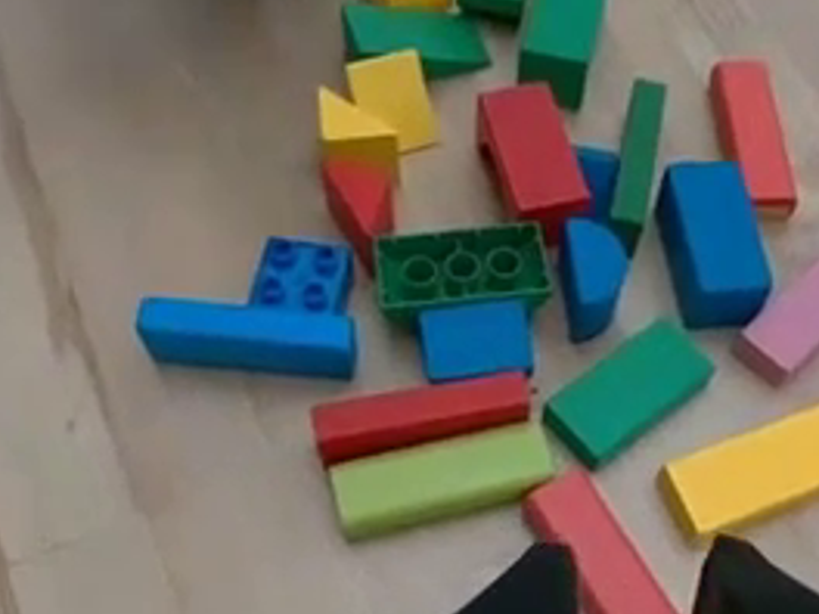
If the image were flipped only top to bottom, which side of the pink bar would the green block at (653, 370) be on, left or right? left
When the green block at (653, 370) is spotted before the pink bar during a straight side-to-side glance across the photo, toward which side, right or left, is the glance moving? right
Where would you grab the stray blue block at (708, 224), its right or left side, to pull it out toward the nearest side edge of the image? right
